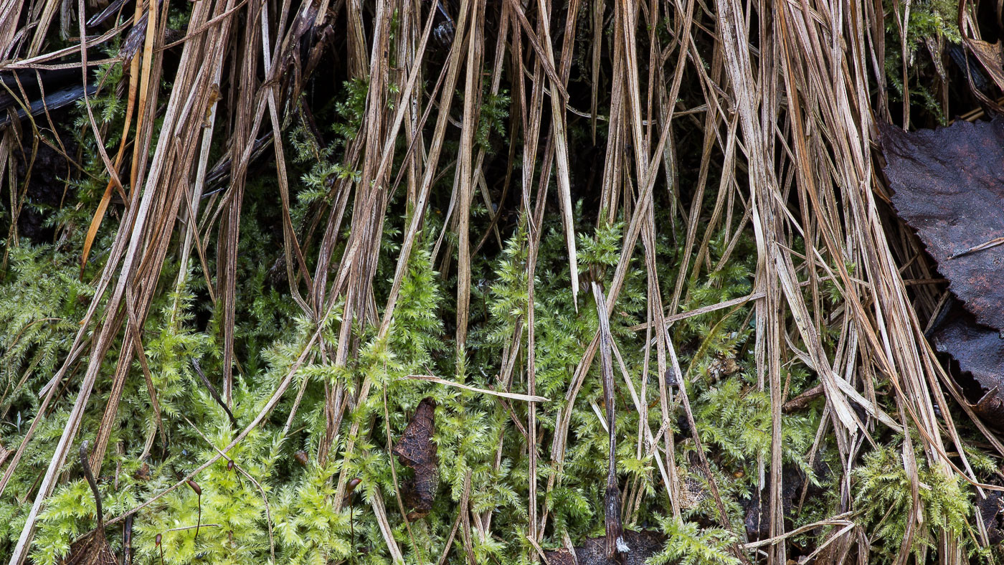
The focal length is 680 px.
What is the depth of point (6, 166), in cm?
27.0
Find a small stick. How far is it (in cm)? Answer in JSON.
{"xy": [610, 426], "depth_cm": 22.2}
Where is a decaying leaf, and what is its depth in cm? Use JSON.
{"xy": [419, 459], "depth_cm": 23.4}
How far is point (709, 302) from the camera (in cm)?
26.3
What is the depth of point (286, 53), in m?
0.24
